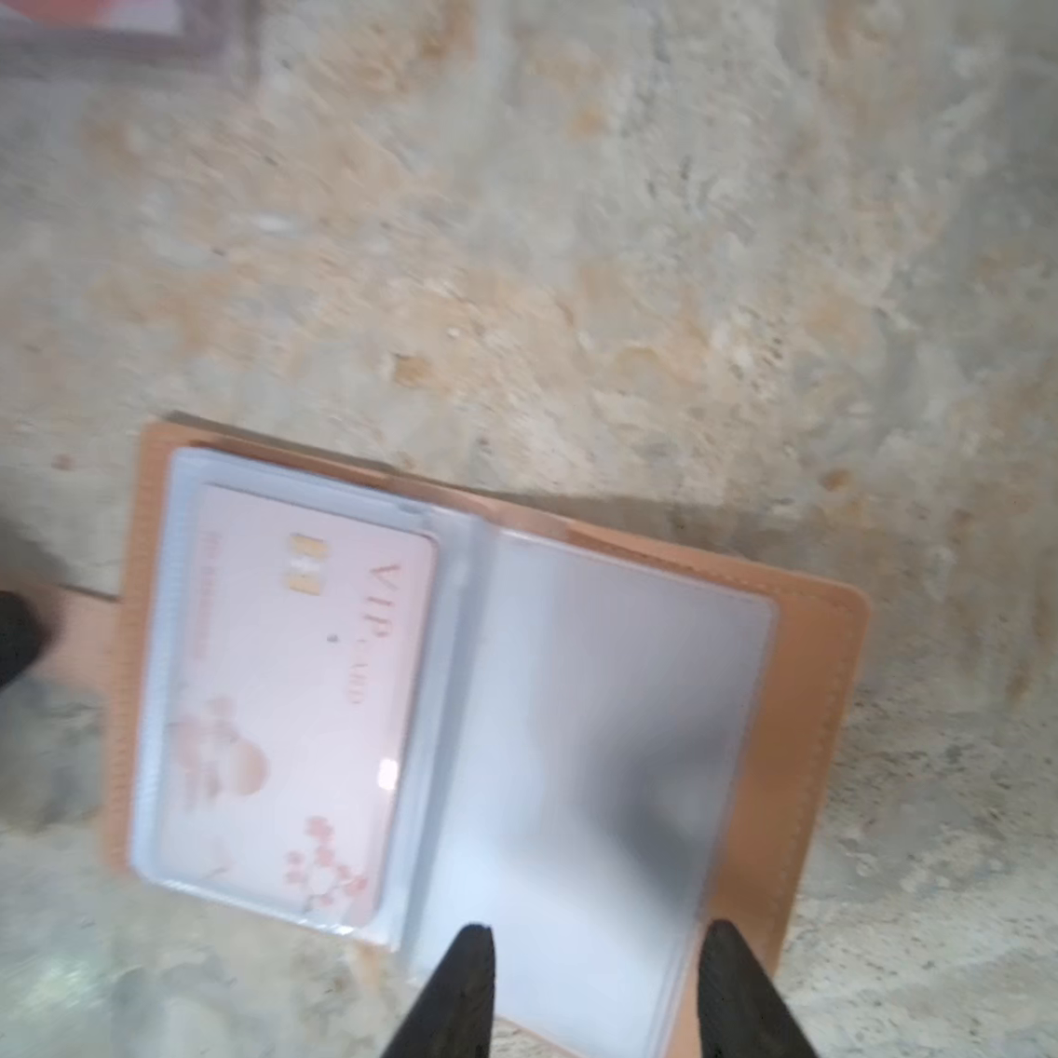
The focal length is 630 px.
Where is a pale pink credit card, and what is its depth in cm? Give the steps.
Pixel: (310, 588)
Opposite edges: (253, 899), (319, 511)
Size in the image = √((319 − 253)² + (899 − 511)²) = 394 px
Actual size ≈ 9.0 cm
Depth = focal length × actual size / size in the image = 630 × 9.0 / 394 = 14.4 cm
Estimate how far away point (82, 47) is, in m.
0.13
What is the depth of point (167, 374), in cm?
14.3
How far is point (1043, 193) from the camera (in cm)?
12.1
